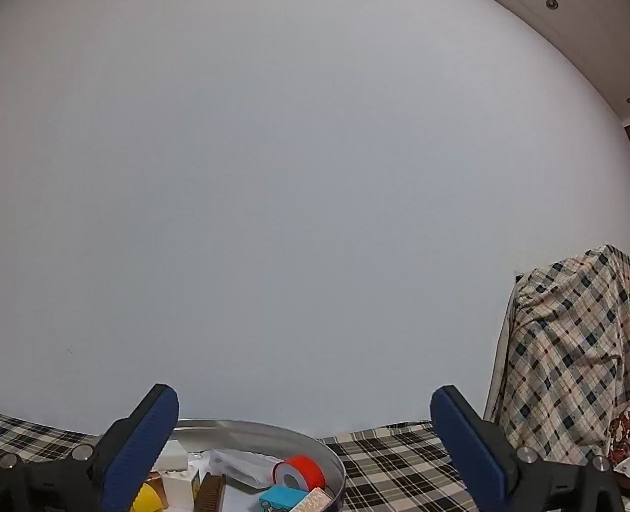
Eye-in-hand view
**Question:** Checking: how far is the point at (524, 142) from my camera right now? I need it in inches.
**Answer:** The point at (524, 142) sits about 28.4 in away.

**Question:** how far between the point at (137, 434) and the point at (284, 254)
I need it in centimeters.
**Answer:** About 41.5 cm, straight-line.

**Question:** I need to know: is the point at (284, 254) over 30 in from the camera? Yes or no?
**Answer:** no

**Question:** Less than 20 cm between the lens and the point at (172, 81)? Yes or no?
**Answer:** no

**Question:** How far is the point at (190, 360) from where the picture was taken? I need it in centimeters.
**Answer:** Close to 41.3 cm.

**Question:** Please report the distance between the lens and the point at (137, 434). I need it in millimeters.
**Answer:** I'd estimate 67 mm.

